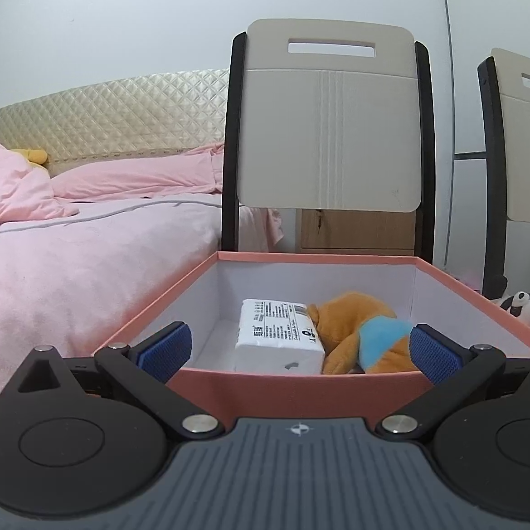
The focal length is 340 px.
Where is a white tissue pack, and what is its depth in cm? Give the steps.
Position in the image: (278, 335)
Edge pixels: (237, 335), (319, 338)
Apparent size = √((319 - 237)² + (338 - 335)²) = 82 px
True size ≈ 8.4 cm
Depth = focal length × true size / apparent size = 340 × 8.4 / 82 = 34.8 cm
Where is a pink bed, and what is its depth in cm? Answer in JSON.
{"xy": [54, 258], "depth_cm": 22.7}
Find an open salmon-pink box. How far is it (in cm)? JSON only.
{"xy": [285, 387], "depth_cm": 16.0}
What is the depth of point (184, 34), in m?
1.226
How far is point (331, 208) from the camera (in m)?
0.528
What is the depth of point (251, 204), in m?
0.527
